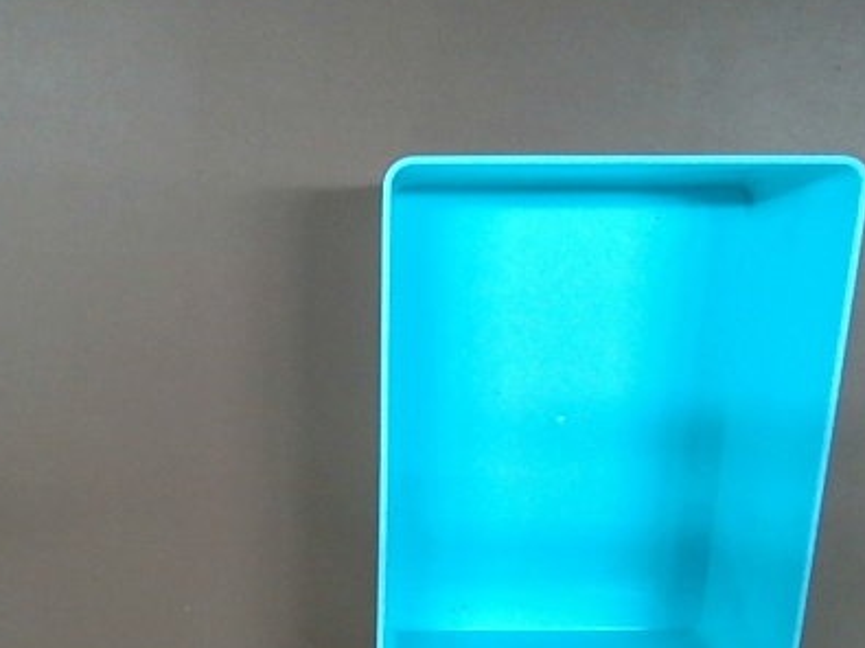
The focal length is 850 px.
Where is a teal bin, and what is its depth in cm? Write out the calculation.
Pixel: (614, 329)
Endpoints: (383, 437), (829, 444)
Span in the image = √((829 - 383)² + (444 - 437)²) = 446 px
Actual span ≈ 25.3 cm
Distance = focal length · actual span / span in the image = 850 · 25.3 / 446 = 48.2 cm
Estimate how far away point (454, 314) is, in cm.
53.5
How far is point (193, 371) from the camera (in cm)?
54.8
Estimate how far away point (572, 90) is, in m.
0.50
